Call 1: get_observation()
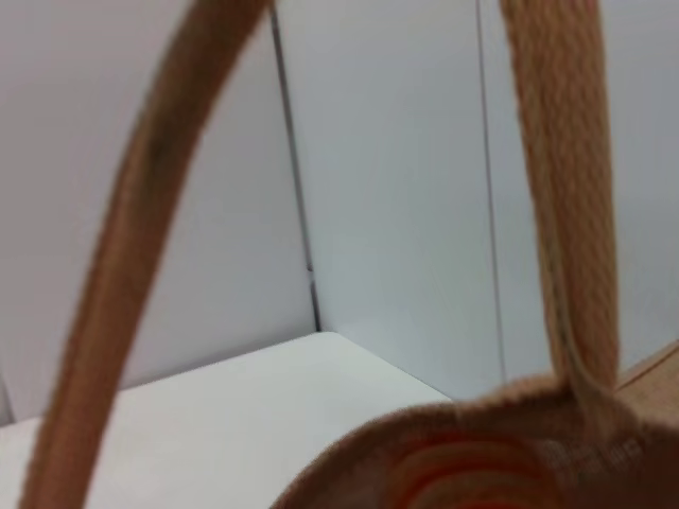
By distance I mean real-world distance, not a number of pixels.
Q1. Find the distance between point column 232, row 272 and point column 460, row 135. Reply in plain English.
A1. 39.8 centimeters or so.

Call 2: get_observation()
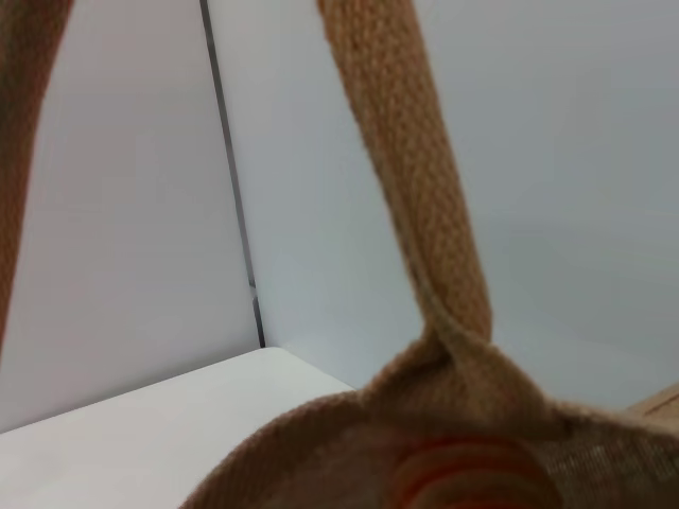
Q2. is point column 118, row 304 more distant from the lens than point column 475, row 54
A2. yes

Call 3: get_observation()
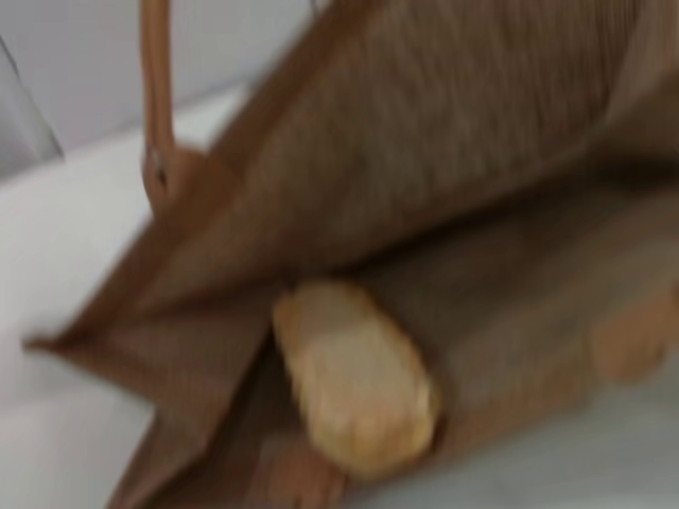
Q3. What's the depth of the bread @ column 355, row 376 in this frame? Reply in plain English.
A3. I'd estimate 30.5 centimeters.

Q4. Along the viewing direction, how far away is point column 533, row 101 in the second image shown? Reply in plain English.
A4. Approximately 41.9 centimeters.

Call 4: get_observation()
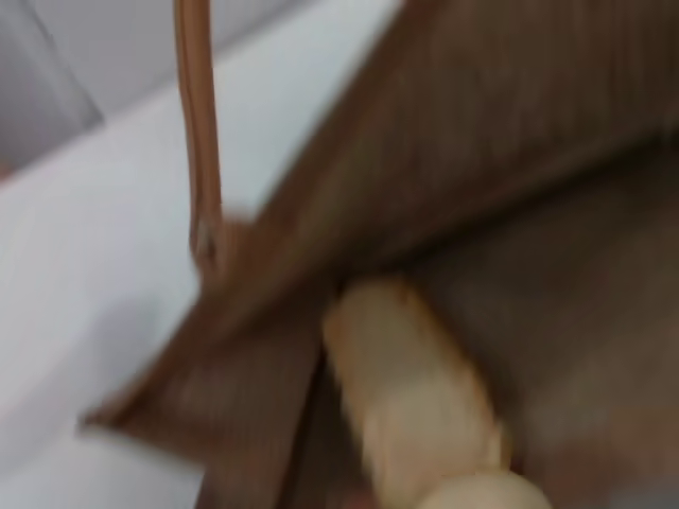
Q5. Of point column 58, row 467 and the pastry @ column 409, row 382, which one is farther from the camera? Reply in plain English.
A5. That's point column 58, row 467.

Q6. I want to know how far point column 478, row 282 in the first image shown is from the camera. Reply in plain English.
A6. I'd say 55.1 centimeters.

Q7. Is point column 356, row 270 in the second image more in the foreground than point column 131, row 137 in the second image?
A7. yes

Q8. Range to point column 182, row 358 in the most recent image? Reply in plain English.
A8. I'd say 30.7 centimeters.

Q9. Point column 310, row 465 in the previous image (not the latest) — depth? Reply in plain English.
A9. Approximately 30.2 centimeters.

